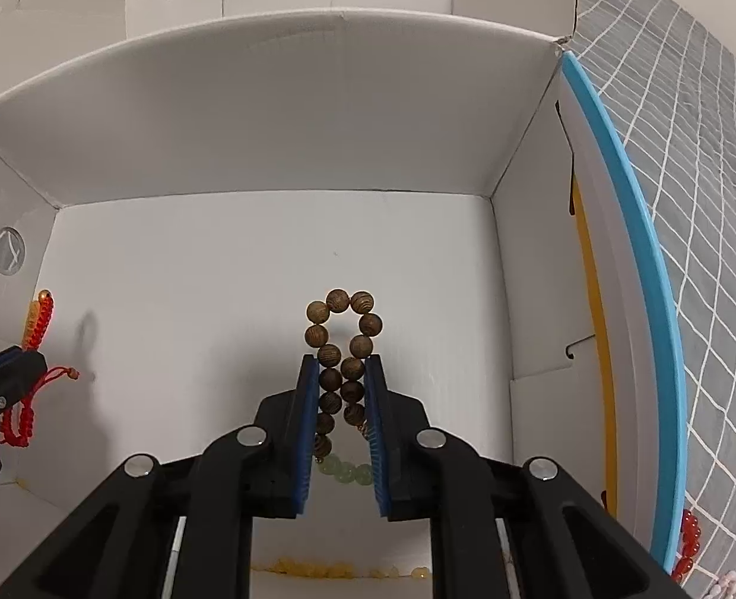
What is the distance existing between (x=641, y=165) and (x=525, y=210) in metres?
0.217

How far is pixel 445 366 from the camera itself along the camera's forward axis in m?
0.185

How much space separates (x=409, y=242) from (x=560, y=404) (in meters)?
0.120

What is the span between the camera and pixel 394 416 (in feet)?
0.283

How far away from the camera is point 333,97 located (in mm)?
145

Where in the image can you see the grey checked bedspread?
(703, 223)

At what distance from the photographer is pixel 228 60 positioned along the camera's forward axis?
0.120 metres

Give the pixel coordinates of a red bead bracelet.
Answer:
(688, 541)

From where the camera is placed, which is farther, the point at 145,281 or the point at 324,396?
the point at 145,281

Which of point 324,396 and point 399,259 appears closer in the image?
point 324,396

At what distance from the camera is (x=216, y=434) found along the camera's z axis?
0.555 feet

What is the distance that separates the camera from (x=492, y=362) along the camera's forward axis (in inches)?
7.33

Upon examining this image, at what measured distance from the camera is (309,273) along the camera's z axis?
199 mm

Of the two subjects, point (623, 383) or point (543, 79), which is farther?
point (543, 79)

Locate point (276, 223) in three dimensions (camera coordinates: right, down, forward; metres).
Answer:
(-0.054, -0.044, 0.208)

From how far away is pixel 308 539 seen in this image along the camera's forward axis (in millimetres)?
154

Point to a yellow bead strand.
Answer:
(336,568)

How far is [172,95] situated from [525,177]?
17.7cm

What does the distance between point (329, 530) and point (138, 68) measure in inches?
9.31

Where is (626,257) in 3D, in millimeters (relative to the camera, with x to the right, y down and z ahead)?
(79, -11, 91)
